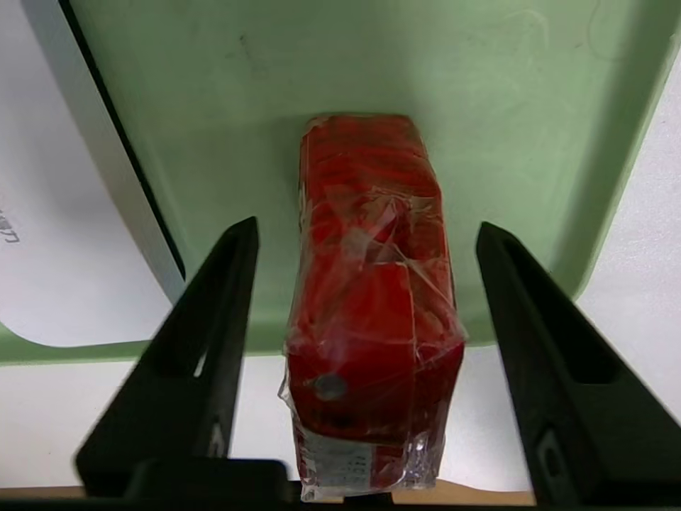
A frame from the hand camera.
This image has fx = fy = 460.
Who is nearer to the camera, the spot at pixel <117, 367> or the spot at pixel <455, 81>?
the spot at pixel <455, 81>
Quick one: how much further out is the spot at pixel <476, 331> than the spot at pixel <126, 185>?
6.2 centimetres
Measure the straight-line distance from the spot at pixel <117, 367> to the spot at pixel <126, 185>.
11.1 centimetres
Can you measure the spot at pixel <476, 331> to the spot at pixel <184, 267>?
12.1 centimetres
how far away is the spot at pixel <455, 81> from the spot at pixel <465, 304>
8.9 centimetres
